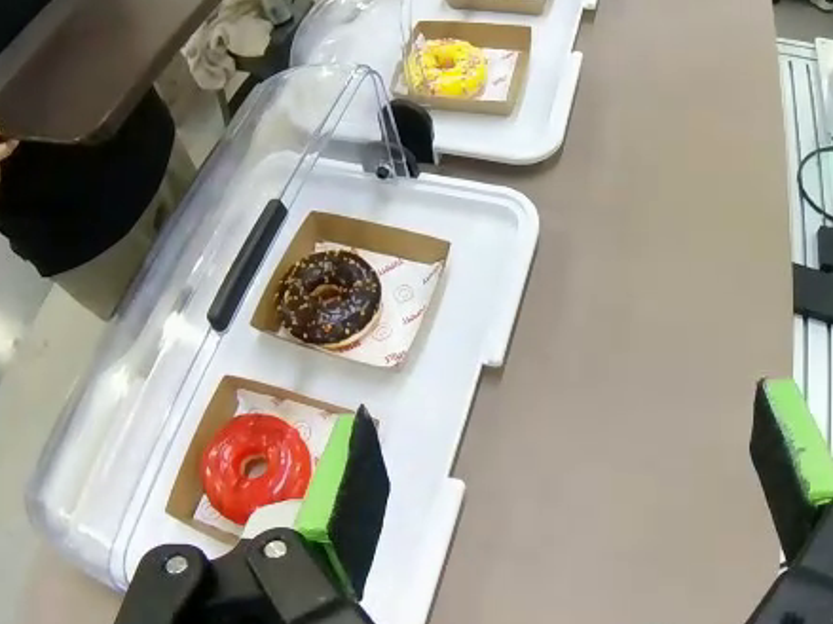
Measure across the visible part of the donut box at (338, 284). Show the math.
Physical size: about 14.4 cm
Edge pixels: (276, 268), (430, 309)
Size in the image = sqrt((430 - 276)^2 + (309 - 268)^2) = 159 px
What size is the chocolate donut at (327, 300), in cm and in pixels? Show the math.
Physical size: about 9.0 cm
Edge pixels: (277, 299), (380, 299)
Size in the image = 380 - 277 = 103 px
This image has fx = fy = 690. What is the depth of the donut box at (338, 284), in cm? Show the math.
Depth = focal length * physical size / size in the image = 690 * 14.4 / 159 = 62.5 cm
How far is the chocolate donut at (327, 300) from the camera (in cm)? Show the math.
Depth = focal length * physical size / size in the image = 690 * 9.0 / 103 = 60.3 cm
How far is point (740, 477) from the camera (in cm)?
49.4
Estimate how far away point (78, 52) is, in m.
0.624
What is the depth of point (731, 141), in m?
0.716
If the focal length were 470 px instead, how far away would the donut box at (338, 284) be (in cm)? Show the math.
Depth = focal length * physical size / size in the image = 470 * 14.4 / 159 = 42.6 cm
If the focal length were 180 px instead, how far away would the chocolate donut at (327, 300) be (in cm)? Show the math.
Depth = focal length * physical size / size in the image = 180 * 9.0 / 103 = 15.7 cm
